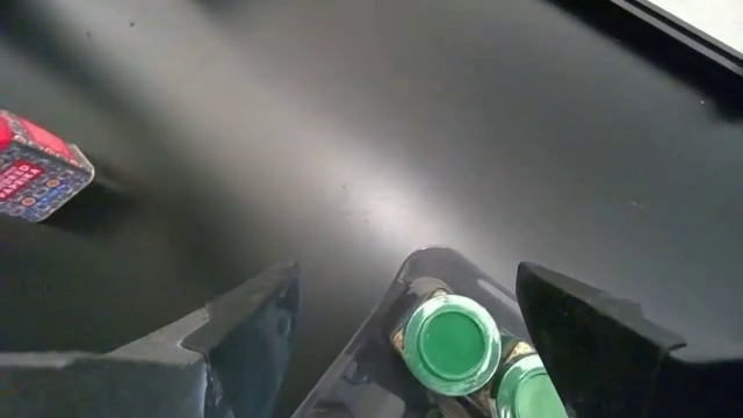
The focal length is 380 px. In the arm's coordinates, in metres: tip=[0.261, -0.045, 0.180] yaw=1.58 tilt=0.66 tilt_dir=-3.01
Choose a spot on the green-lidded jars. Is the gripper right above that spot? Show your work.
Green-lidded jars: pixel (448, 340)
Spot straight below the gripper: (413, 306)
Offset right in the image ≈ 0.016 m
Offset up in the image ≈ -0.021 m
Image right, in the arm's axes = (cos(yaw), sin(yaw)) = (cos(1.58), sin(1.58)) = (-0.009, 1.000)
Image up, in the arm's axes = (-sin(yaw), cos(yaw)) = (-1.000, -0.009)
Move = offset right × image right + offset up × image up = 0.016 × (-0.009, 1.000) + (-0.021) × (-1.000, -0.009) = (0.021, 0.016) m
Goal = tip + move = (0.261, -0.045) + (0.021, 0.016) = (0.282, -0.029) m
Distance to move = √(0.021² + 0.016²) = 0.026 m
Lined up (within 0.02 m)? 0.026 ≥ 0.02, so no
